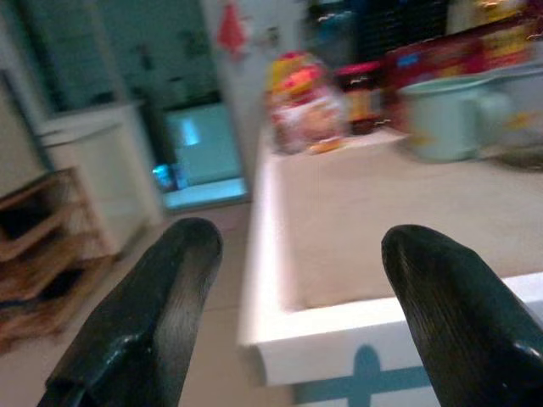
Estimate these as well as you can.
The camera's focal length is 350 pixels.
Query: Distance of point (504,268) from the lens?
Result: ~19.9 centimetres
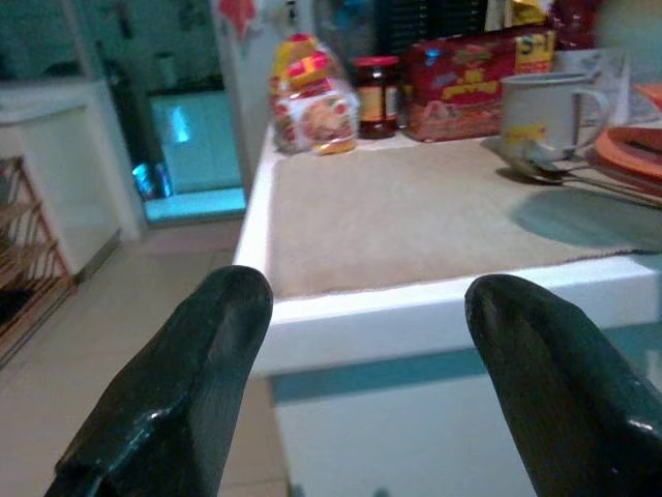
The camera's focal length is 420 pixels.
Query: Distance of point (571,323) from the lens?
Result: ~7.1 centimetres
